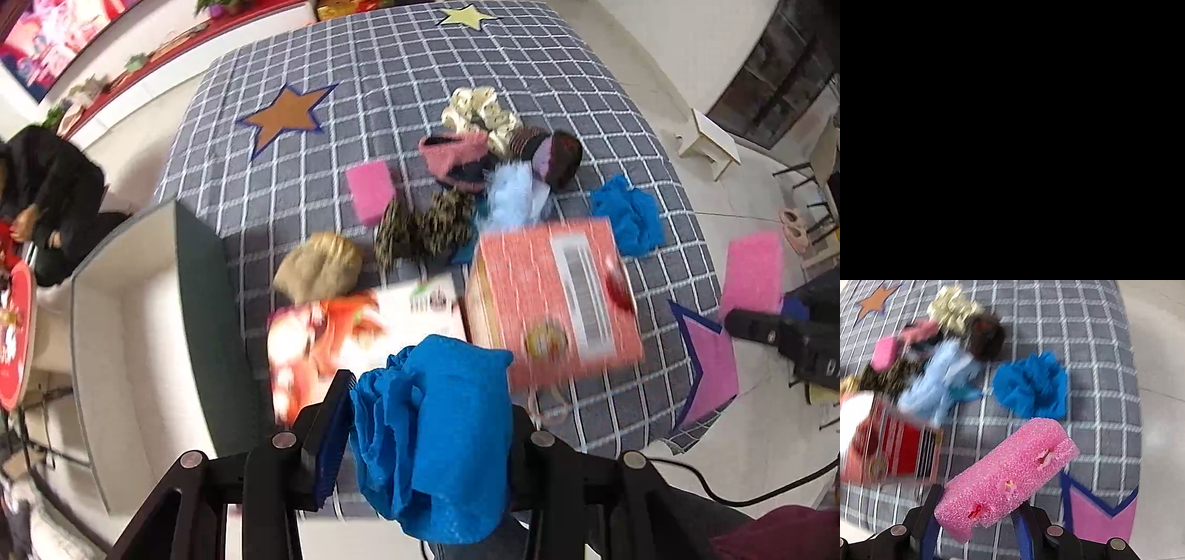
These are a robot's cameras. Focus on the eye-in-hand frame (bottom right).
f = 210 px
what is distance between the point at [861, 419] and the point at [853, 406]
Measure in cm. 1.7 centimeters.
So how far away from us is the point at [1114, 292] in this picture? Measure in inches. 12.5 inches.
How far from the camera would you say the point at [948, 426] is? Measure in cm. 29.1 centimeters.
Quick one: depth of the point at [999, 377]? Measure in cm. 25.2 centimeters.
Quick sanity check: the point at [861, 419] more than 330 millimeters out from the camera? No.
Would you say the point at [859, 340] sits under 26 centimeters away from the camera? No.
